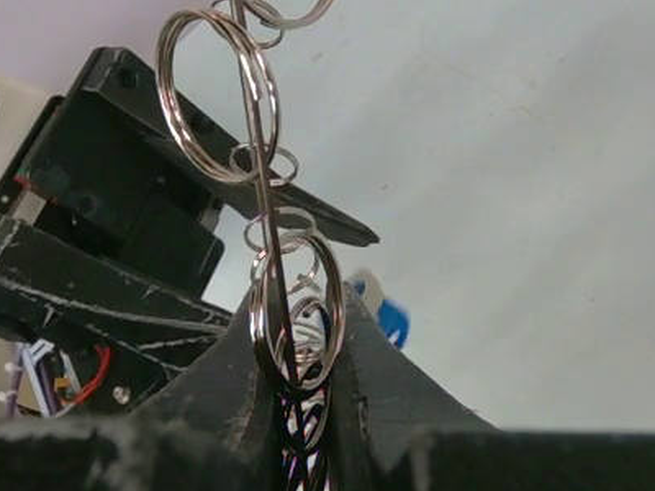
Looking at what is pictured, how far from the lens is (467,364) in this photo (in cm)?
46.4

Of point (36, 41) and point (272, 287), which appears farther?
point (36, 41)

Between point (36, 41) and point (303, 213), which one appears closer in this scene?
point (303, 213)

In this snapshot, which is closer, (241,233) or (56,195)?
(56,195)

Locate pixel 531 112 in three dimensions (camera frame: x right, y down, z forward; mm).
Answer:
(151, -100, 523)

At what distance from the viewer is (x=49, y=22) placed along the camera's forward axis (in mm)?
739

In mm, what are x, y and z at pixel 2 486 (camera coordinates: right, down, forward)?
(-15, 11, 33)

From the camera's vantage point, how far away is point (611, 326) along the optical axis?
433 millimetres

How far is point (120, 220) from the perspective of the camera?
0.888ft

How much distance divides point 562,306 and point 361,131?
0.744 feet

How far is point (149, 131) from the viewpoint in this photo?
0.260 meters

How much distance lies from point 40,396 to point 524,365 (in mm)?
420

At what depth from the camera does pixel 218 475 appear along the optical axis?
4.1cm

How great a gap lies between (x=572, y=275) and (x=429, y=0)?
0.294 metres

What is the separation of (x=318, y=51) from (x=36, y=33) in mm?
321

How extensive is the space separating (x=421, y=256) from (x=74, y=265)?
314 mm

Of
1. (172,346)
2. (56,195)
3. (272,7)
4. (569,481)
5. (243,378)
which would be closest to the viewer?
(569,481)

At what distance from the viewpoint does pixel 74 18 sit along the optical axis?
0.751 m

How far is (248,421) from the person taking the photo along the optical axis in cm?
7.6

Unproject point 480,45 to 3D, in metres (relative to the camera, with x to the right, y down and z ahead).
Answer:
(0.125, -0.164, 0.571)

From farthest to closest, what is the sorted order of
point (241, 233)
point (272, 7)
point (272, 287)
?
point (272, 7) → point (241, 233) → point (272, 287)

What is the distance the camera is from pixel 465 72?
0.565 metres

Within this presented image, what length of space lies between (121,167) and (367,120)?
34.9cm
